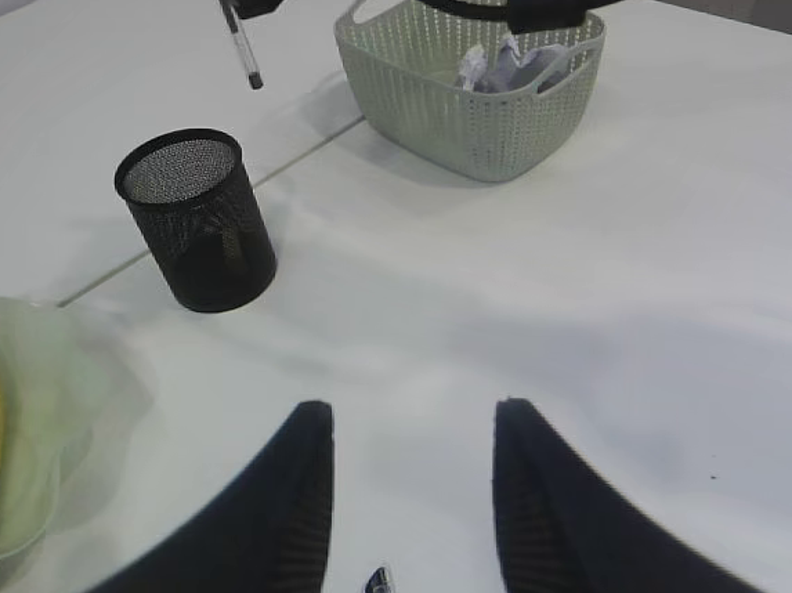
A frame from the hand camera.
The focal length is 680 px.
end effector to the basket at [465, 126] axial (centimetres) = 42.3
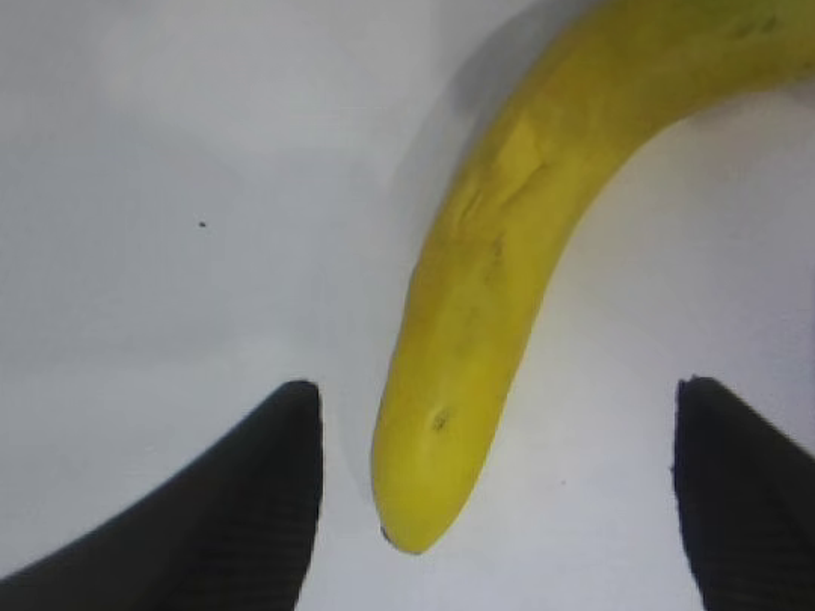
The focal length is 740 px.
end effector to the banana at [743, 20] axial (centimetres) = 8.0
